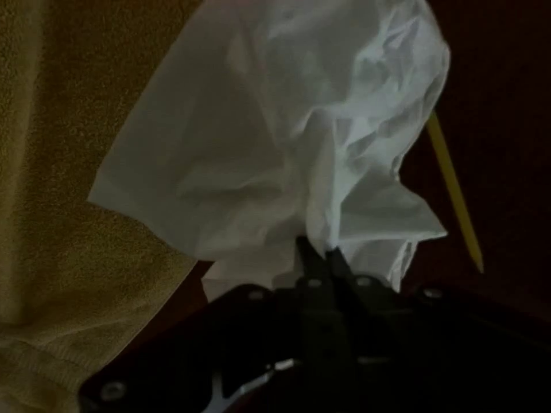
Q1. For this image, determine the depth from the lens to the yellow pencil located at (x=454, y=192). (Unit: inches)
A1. 11.7

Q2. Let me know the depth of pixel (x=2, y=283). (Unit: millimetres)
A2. 363

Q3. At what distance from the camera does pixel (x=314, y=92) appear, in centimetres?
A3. 14.2

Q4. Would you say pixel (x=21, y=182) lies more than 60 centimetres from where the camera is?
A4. No.

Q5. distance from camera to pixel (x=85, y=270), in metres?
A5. 0.357

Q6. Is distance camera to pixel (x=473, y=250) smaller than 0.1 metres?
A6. No.

